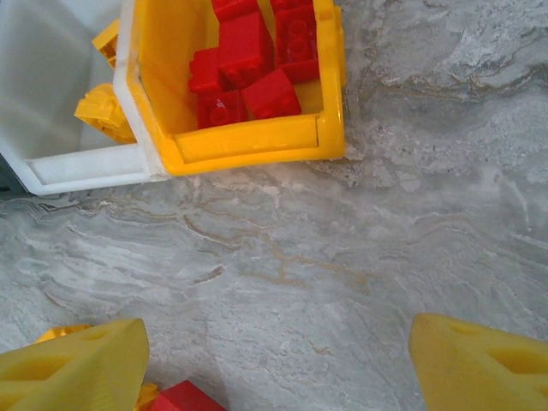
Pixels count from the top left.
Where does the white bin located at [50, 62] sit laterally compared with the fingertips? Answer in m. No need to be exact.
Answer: Left 0.19 metres
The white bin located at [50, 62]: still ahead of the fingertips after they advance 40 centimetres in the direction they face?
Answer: No
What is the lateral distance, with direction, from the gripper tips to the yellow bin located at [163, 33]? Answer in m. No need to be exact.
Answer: Left 0.07 metres
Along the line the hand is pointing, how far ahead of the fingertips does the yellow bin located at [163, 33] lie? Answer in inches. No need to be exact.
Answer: 7 inches
